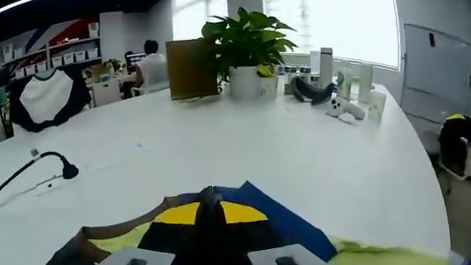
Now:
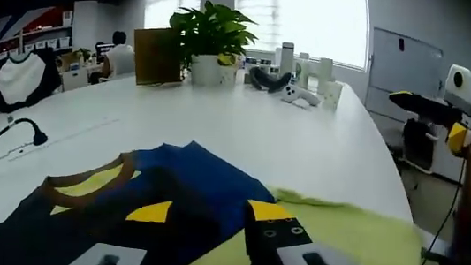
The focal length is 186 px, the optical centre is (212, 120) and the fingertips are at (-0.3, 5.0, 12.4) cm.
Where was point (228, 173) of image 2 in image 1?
[290, 223]
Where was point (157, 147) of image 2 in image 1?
[206, 189]
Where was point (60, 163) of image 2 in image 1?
[96, 201]
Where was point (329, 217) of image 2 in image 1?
[384, 264]
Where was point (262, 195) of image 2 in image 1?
[326, 249]
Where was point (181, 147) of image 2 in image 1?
[235, 191]
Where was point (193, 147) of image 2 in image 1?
[248, 190]
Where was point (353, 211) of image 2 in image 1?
[403, 254]
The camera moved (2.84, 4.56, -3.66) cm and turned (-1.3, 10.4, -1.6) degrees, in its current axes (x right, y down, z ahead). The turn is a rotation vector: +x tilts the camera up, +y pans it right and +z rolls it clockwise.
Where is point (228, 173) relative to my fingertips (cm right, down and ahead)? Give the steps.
Match in image 1: (290, 223)
Lens distortion: too large to triangulate
Estimated depth ≈ 21.8 cm
Right of the camera ≈ 1.9 cm
Down from the camera ≈ 6.4 cm
From the fingertips = (right, down, depth) − fingertips = (1.9, 6.4, 21.8) − (-0.3, 5.0, 12.4) = (2.2, 1.4, 9.4) cm
Is that point where the fingertips would close? no
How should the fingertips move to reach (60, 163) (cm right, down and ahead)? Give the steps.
Match in image 1: (96, 201)
Lens distortion: too large to triangulate
Estimated depth ≈ 21.2 cm
Right of the camera ≈ -23.7 cm
Down from the camera ≈ 6.8 cm
From the fingertips = (right, down, depth) − fingertips = (-23.7, 6.8, 21.2) − (-0.3, 5.0, 12.4) = (-23.4, 1.8, 8.8) cm
Is that point where the fingertips would close? no
